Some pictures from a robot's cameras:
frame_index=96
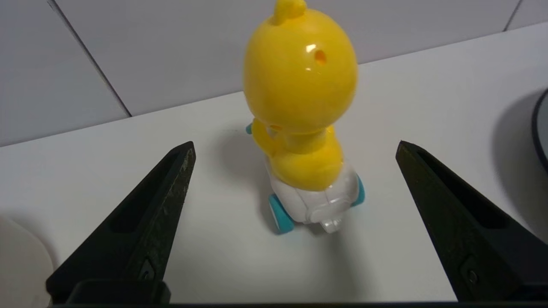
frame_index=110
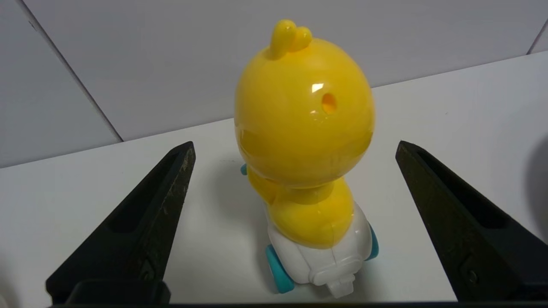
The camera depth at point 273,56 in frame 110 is 0.087 m.
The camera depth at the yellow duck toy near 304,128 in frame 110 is 0.083 m.
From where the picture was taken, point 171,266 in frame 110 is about 0.173 m away.
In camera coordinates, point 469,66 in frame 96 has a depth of 0.273 m.
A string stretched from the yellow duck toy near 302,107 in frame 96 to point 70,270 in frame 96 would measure 0.089 m.
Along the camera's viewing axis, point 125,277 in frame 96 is 0.062 m out.
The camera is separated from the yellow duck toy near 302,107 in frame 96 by 0.112 m.
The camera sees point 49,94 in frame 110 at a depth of 0.217 m.
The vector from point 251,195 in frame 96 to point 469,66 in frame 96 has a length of 0.253 m.
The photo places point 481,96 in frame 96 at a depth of 0.242 m.
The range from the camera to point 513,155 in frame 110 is 0.198 m.
